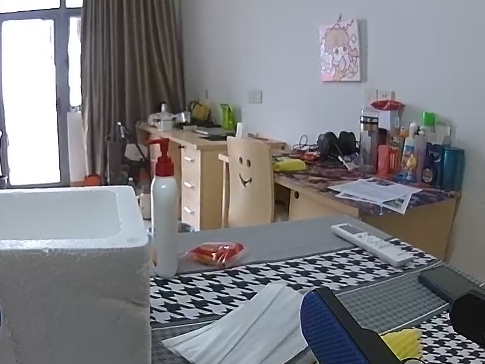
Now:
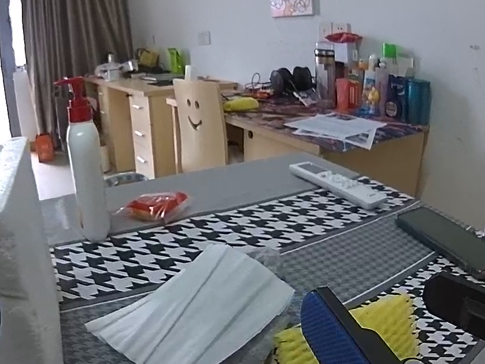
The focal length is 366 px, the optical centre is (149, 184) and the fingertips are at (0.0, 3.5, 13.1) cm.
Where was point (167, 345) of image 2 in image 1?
[231, 357]
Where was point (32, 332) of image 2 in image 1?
[145, 333]
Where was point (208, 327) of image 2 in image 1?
[264, 344]
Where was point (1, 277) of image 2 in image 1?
[137, 289]
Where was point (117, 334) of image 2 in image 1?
[190, 349]
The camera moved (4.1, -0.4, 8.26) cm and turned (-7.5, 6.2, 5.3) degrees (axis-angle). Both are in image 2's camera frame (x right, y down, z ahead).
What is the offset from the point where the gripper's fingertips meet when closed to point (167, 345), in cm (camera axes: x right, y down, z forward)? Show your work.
Same point in image 1: (231, 357)
Lens distortion: too large to triangulate
Depth ≈ 24.1 cm
Right of the camera ≈ 1.3 cm
Down from the camera ≈ 11.4 cm
Offset = (right, down, depth) - fingertips = (1.3, 11.4, 24.1) - (0.0, 3.5, 13.1) = (1.3, 7.9, 11.0) cm
Would closing now pinch that exact spot? no
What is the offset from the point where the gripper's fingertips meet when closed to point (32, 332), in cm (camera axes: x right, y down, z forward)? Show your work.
Same point in image 1: (145, 333)
Lens distortion: too large to triangulate
Depth ≈ 17.5 cm
Right of the camera ≈ -6.2 cm
Down from the camera ≈ 7.8 cm
Offset = (right, down, depth) - fingertips = (-6.2, 7.8, 17.5) - (0.0, 3.5, 13.1) = (-6.2, 4.3, 4.4) cm
Would closing now pinch that exact spot? no
